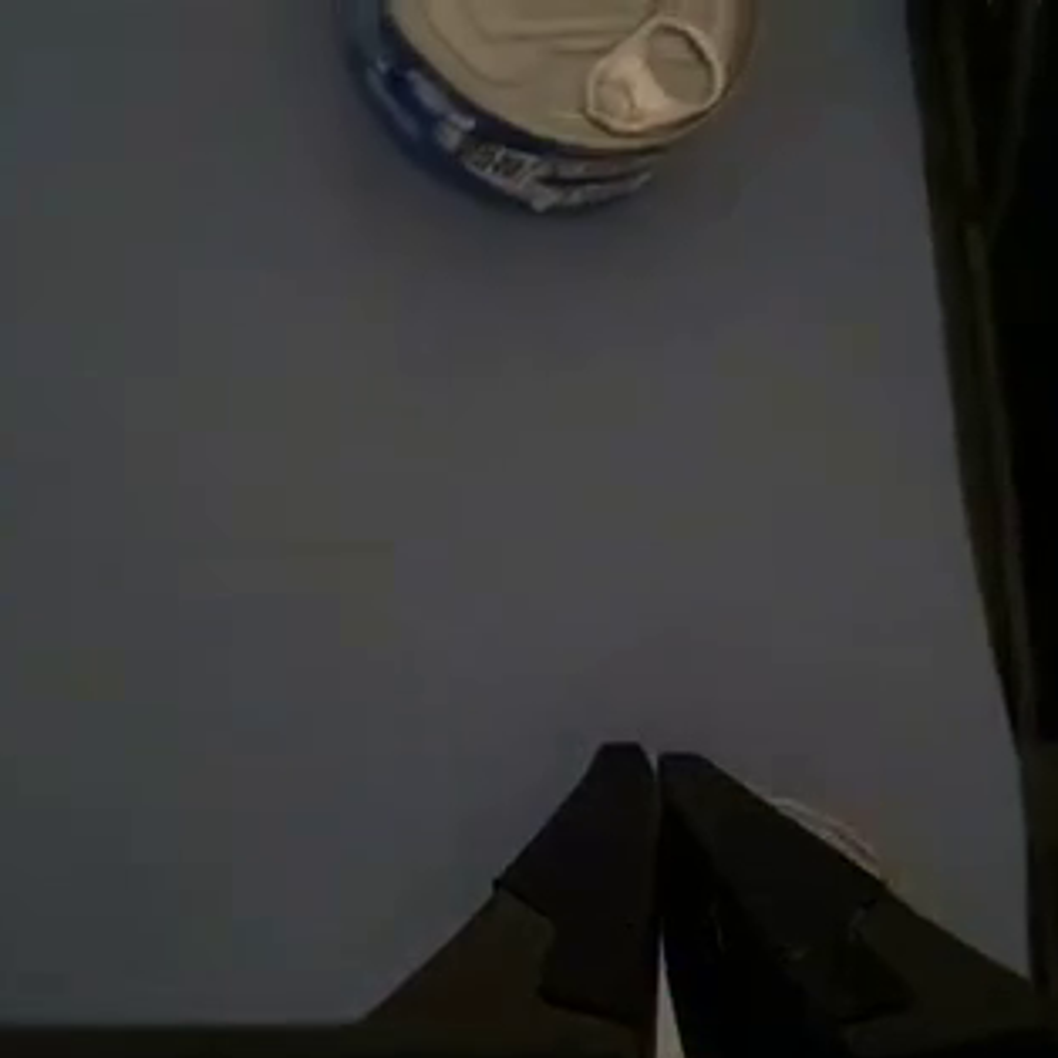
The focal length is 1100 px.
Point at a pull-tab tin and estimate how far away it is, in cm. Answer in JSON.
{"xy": [537, 96], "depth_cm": 20.7}
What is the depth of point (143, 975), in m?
0.20
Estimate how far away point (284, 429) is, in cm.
21.5
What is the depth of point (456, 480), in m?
0.23
